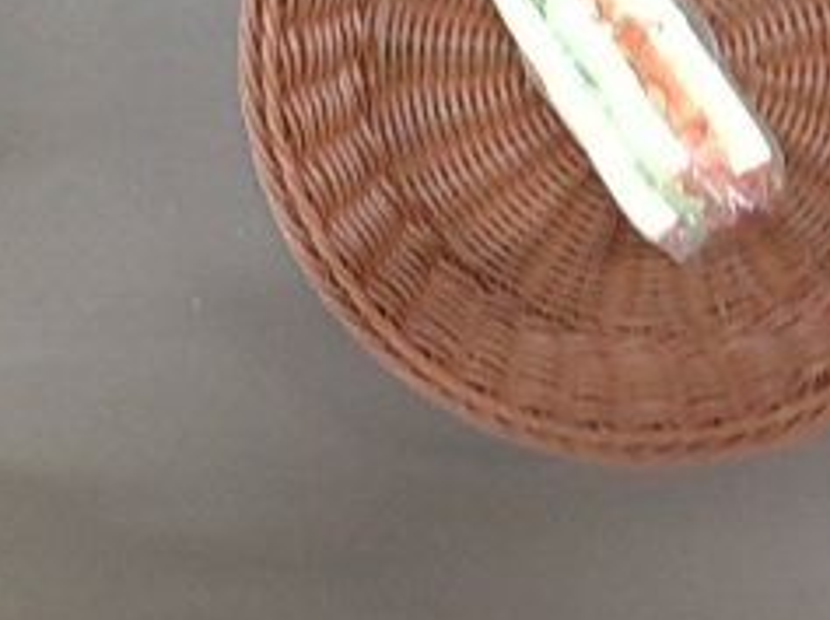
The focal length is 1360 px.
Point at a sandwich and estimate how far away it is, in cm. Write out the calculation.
Position in the image: (628, 57)
Endpoints: (551, 102), (685, 13)
Size in the image = √((685 − 551)² + (102 − 13)²) = 161 px
Actual size ≈ 5.1 cm
Depth = focal length × actual size / size in the image = 1360 × 5.1 / 161 = 43.1 cm
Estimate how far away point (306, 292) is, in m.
0.565
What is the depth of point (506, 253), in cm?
54.3
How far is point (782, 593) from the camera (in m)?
0.605
